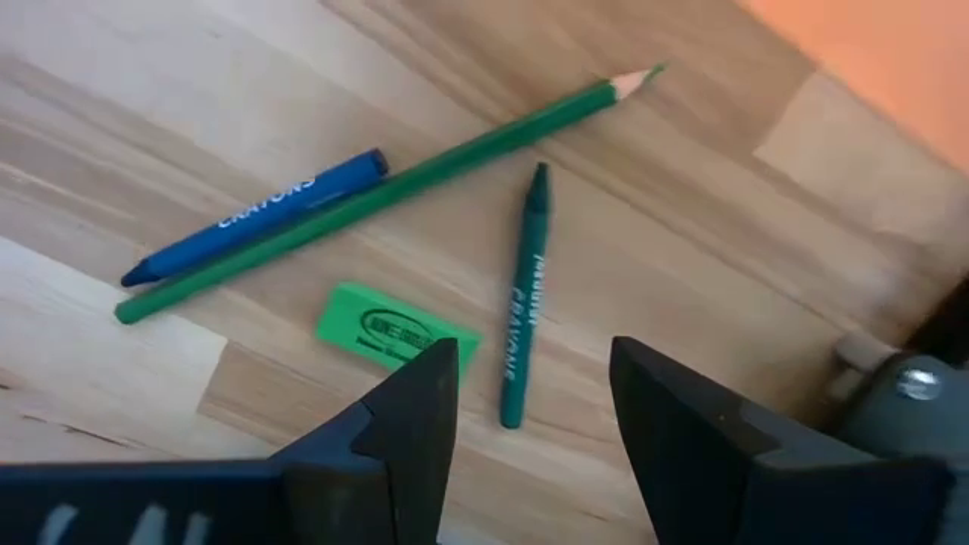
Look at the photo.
Prompt: Quick one: in the hand's frame, is the dark green crayon at (x=530, y=270) up or down from the tool line, and how far?
Response: up by 0.3 centimetres

Prompt: tool tip to the green pencil at (x=573, y=108), in tool frame
Response: right by 1.2 centimetres, then up by 5.1 centimetres, then forward by 4.9 centimetres

Prompt: Is the gripper more to the left than the blue crayon at (x=352, y=176) is? Reply YES or NO.
Response: NO

Prompt: What is the forward (approach-axis) distance from the jaw tips to the blue crayon at (x=352, y=176)?
Response: 4.5 centimetres

Prompt: What vertical jog, in the end effector's frame, puts the fingertips in line with the blue crayon at (x=352, y=176)?
Response: up by 3.2 centimetres

Prompt: L/R offset to the green eraser at (x=371, y=324) from the tips?
Response: left by 4.9 centimetres

Prompt: In this picture, how far from the camera is the dark green crayon at (x=530, y=270)?
Response: 15.3 centimetres

Prompt: How far ahead along the tool axis is the green eraser at (x=371, y=324) from the TCP?
Response: 4.4 centimetres

